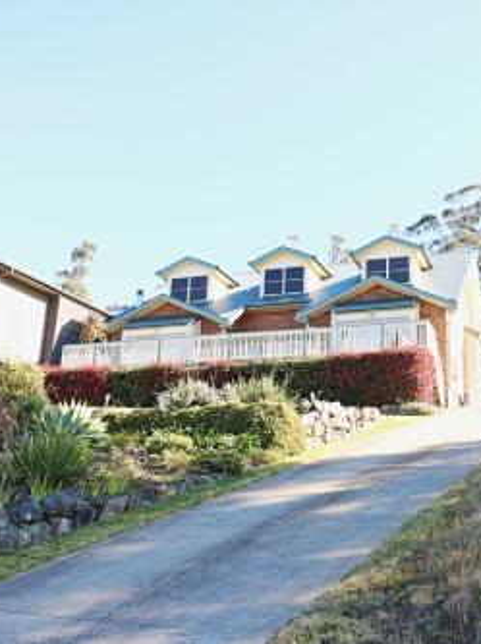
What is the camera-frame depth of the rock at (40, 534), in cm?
865.6
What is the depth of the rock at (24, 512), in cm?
866.4
